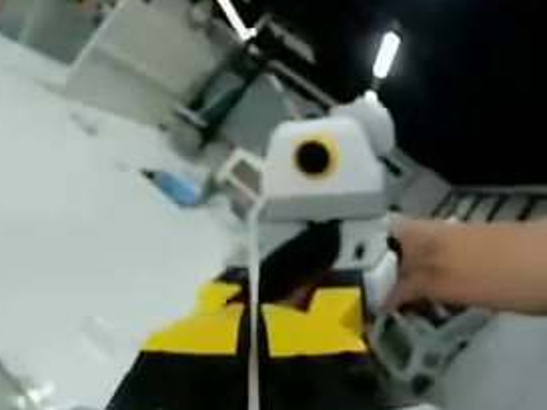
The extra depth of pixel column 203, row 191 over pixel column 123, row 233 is 0.57 m.
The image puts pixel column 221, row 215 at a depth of 1.25 m.
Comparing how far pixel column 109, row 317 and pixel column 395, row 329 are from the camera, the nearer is pixel column 109, row 317.
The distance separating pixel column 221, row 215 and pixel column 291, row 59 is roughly 4.56 m.
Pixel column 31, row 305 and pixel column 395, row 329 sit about 2.39 m from each other.
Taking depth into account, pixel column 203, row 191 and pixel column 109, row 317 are 0.81 m apart.
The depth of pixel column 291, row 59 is 5.36 m.
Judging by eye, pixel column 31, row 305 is 0.38 m from the camera.
